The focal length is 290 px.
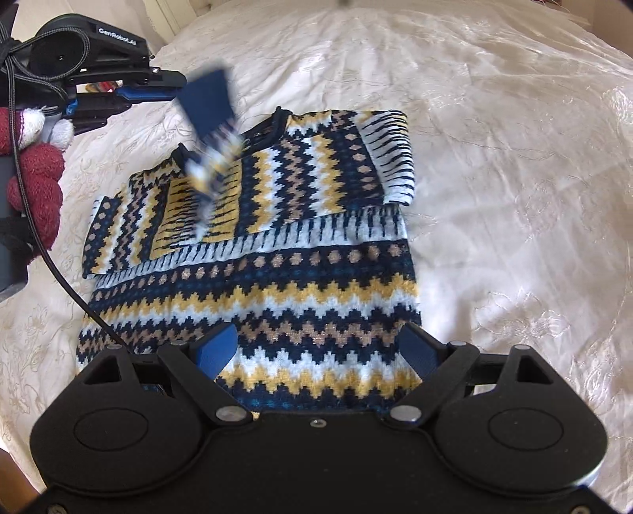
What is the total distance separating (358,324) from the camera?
8.16 inches

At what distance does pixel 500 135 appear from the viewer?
0.242 metres

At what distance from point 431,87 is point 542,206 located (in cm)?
23.0

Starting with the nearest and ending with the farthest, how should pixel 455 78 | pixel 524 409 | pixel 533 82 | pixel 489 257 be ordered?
1. pixel 524 409
2. pixel 489 257
3. pixel 533 82
4. pixel 455 78

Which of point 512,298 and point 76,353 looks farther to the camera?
point 76,353

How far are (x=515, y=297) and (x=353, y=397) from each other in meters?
0.140

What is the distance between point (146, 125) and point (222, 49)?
40.2 cm

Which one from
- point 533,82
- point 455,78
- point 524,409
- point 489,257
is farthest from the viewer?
point 455,78

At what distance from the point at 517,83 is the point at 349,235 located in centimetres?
30.5

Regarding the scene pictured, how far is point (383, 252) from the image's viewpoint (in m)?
0.229

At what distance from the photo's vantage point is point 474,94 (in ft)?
0.962

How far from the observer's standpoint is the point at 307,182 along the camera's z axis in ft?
0.961

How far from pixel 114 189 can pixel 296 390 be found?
0.462 metres

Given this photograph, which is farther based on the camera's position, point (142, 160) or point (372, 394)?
point (142, 160)

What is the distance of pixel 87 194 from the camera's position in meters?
0.445

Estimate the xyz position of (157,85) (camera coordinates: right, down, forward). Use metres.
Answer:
(-0.120, -0.127, 0.164)

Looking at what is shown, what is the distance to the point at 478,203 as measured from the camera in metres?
0.233

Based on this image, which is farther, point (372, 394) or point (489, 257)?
point (489, 257)

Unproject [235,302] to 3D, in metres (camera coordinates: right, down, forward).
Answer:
(-0.073, 0.037, 0.244)

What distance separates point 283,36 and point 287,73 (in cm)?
33.6

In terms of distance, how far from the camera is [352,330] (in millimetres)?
205

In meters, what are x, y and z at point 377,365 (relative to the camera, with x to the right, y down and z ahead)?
(0.038, 0.071, 0.187)

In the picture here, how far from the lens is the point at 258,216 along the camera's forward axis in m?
0.284
